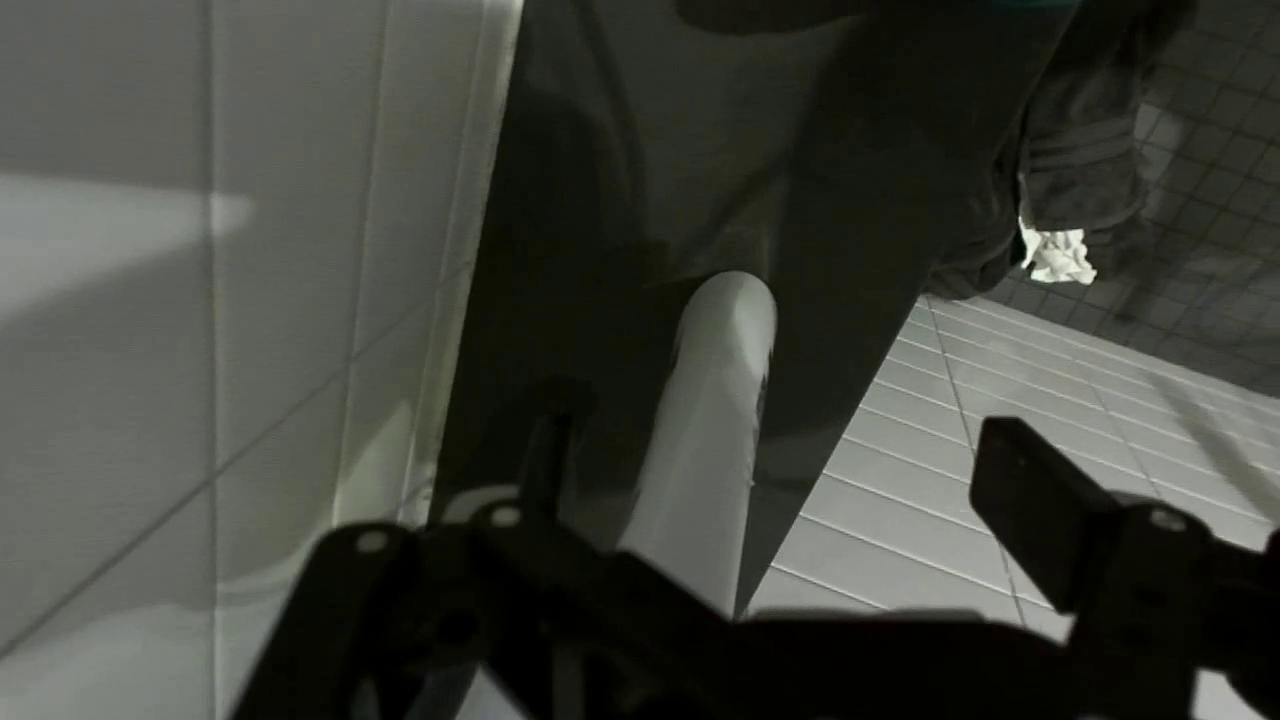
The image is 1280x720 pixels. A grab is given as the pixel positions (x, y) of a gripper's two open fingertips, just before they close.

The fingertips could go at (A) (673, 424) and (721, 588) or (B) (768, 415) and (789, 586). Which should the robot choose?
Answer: A

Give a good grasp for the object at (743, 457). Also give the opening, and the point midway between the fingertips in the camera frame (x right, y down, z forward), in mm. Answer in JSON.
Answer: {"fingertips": [[624, 432], [768, 583]], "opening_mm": 74, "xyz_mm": [19, 50, 244]}

